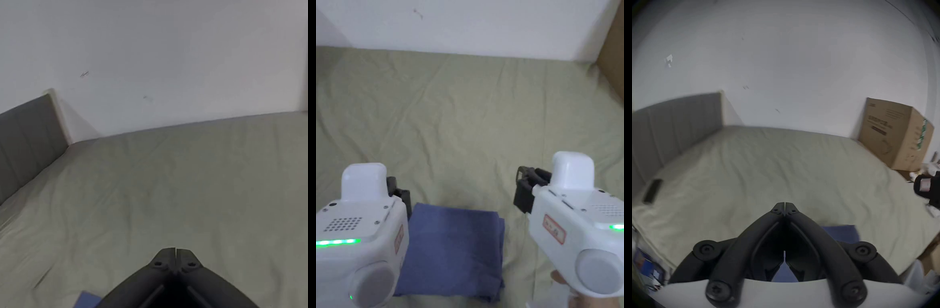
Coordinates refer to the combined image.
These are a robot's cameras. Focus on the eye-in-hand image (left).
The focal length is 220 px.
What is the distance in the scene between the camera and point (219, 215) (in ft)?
1.483

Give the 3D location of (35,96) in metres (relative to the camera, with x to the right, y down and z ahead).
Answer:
(-0.802, -0.385, 1.293)

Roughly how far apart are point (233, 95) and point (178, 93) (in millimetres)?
283

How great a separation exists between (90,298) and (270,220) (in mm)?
387

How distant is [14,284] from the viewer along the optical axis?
378 mm

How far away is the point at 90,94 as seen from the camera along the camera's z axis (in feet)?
3.970

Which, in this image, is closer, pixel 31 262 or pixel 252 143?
pixel 31 262

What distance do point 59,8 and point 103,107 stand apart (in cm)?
66.7

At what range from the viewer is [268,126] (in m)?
0.839

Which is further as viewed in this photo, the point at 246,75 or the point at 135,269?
the point at 246,75

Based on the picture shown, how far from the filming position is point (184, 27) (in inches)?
36.94

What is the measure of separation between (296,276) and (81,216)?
1.770 feet

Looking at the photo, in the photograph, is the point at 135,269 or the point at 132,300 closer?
the point at 132,300

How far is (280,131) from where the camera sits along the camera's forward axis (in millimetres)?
764

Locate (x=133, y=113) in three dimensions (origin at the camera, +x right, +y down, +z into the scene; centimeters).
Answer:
(-11.5, -22.6, 120.4)

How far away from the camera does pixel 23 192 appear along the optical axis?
83.9 cm

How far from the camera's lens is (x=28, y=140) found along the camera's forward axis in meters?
1.009
